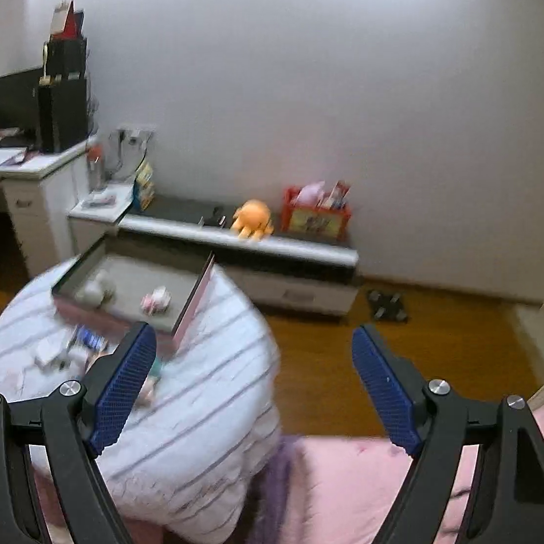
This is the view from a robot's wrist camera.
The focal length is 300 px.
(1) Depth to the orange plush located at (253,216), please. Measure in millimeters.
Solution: Looks like 1395 mm.
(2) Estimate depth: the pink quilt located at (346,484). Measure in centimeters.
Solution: Close to 44.2 cm.
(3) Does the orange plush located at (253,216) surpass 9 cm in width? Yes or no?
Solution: Yes
